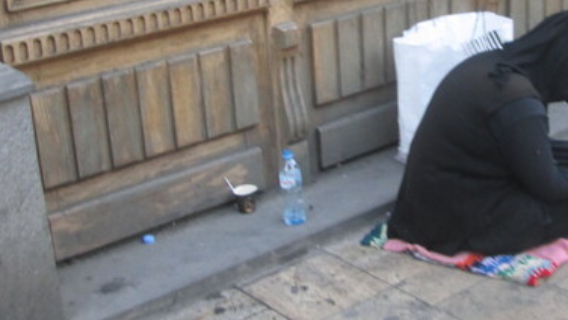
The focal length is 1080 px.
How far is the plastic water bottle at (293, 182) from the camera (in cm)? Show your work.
Endpoints: (287, 148), (296, 226)
Physical span ≈ 31.4 cm
Apparent span = √((296 − 287)² + (226 − 148)²) = 79 px
Depth = focal length × physical span / apparent span = 1080 × 31.4 / 79 = 429.3 cm
